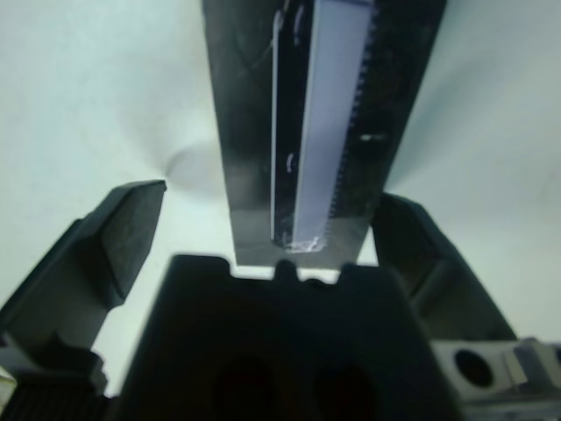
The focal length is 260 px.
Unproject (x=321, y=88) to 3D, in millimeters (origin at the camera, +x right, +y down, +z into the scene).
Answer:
(14, -33, 69)

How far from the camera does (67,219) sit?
14.3cm

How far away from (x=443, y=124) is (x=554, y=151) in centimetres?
5.1

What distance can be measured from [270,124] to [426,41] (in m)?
0.043

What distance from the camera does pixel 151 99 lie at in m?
0.097

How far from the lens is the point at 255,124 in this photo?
0.255ft

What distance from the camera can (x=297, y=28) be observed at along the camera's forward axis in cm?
6.1

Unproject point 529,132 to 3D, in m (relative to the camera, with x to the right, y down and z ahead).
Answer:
(0.100, -0.031, 0.096)

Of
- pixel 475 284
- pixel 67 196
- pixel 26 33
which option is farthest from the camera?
pixel 67 196

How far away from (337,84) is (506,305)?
21.1 centimetres

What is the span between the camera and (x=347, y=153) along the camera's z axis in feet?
0.267

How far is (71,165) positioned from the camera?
0.119 meters

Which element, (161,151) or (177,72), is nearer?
(177,72)

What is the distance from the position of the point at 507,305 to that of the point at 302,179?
7.72 inches

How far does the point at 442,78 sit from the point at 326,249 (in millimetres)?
72

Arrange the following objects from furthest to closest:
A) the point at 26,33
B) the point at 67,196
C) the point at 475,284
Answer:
the point at 67,196
the point at 26,33
the point at 475,284

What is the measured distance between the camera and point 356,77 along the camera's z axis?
0.067 m

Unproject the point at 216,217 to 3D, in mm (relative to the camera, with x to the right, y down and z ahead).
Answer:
(-26, 3, 134)

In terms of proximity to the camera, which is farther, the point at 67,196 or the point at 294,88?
the point at 67,196

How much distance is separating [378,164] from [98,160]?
0.117 m

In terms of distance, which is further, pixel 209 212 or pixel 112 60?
pixel 209 212

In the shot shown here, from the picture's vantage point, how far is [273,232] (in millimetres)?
106

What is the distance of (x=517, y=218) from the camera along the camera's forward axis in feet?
0.406
